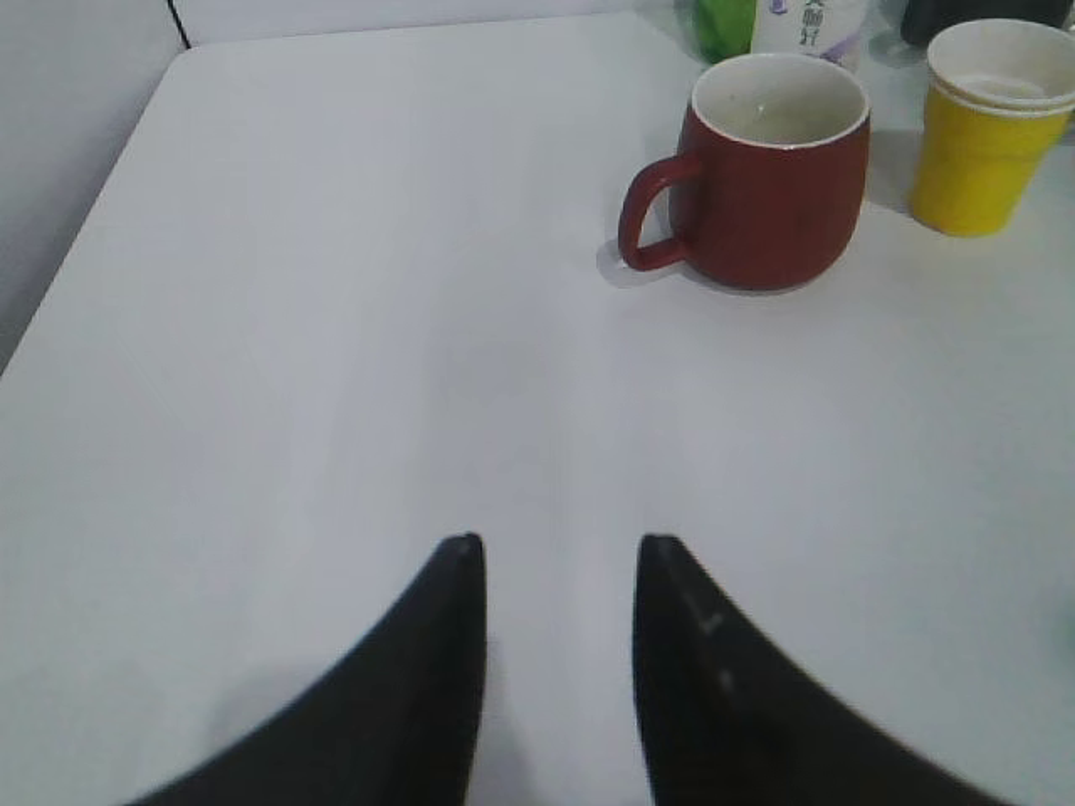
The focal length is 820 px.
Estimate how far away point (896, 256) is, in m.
0.407
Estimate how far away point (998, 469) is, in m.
0.323
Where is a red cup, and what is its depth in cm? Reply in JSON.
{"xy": [766, 172], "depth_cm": 34.9}
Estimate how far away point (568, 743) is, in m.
0.267
